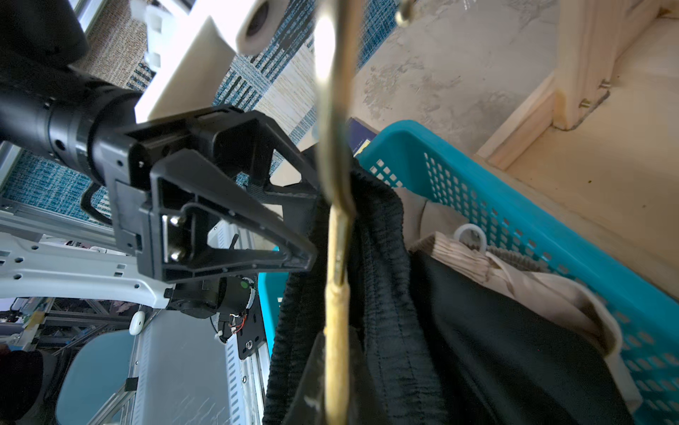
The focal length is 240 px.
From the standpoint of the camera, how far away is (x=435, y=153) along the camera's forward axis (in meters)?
0.221

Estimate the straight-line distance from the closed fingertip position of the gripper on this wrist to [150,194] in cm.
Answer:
11.1

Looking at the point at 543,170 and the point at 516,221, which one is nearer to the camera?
the point at 516,221

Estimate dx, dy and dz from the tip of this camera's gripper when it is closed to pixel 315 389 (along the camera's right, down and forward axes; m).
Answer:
(-0.006, -0.005, -0.030)

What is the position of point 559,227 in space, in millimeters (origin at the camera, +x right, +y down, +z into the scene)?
(138, 10, 147)

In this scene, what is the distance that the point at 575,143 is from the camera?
24.0 centimetres

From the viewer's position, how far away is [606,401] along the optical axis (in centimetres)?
12.0

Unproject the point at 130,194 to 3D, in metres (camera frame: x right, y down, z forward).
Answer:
(-0.103, -0.007, 0.119)

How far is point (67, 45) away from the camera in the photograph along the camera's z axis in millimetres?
124

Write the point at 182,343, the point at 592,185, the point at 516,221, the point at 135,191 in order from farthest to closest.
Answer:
the point at 182,343
the point at 592,185
the point at 516,221
the point at 135,191

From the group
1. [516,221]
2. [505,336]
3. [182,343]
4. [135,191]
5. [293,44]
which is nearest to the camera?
[135,191]

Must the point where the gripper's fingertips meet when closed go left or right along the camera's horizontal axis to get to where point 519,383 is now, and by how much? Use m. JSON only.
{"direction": "right", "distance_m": 0.101}

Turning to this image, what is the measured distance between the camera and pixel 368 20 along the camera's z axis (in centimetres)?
55.9

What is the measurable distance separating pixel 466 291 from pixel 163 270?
182 mm

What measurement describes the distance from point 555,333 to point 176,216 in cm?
21.3

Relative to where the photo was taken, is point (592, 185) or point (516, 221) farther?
point (592, 185)

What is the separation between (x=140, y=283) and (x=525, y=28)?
0.627 m

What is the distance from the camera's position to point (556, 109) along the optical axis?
0.239m

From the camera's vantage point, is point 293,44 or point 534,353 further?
point 293,44

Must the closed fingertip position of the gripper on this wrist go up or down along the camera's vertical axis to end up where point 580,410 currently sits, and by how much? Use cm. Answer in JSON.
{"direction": "down", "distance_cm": 4.4}

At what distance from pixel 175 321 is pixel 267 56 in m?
0.668

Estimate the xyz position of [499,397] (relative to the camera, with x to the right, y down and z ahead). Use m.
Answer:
(0.091, 0.097, 0.133)

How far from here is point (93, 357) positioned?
3.564 ft

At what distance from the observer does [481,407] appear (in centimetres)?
13.6

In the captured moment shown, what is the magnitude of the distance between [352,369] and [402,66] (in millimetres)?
502

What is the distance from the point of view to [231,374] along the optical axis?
437 mm

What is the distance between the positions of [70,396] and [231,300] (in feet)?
4.043
